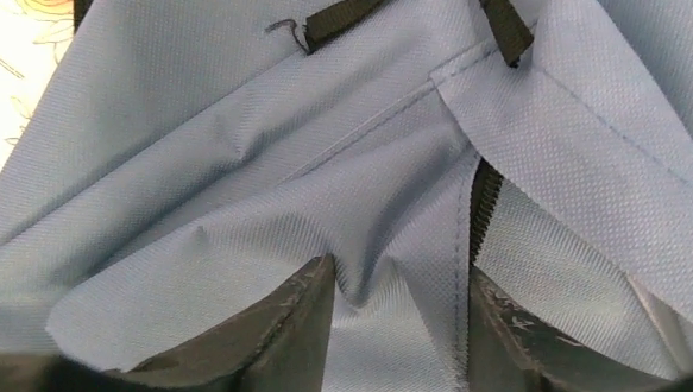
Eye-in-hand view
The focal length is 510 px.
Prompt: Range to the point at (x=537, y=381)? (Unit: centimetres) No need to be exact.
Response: 7 cm

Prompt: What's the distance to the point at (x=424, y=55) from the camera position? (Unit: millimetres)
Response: 155 mm

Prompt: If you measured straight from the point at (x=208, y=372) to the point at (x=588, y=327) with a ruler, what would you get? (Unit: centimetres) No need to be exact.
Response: 11 cm

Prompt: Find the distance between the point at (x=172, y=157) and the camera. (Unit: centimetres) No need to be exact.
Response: 18 cm

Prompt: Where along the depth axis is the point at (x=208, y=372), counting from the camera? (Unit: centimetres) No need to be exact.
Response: 7 cm

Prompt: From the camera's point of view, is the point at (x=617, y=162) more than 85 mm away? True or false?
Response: true

